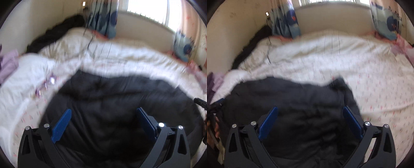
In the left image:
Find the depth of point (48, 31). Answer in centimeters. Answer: 42.7
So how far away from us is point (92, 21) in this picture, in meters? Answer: 0.623
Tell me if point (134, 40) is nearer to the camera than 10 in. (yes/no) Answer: No
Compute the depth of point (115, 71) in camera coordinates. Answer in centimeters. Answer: 40.4
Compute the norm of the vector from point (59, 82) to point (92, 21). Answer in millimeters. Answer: 761
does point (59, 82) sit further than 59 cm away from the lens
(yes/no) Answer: No
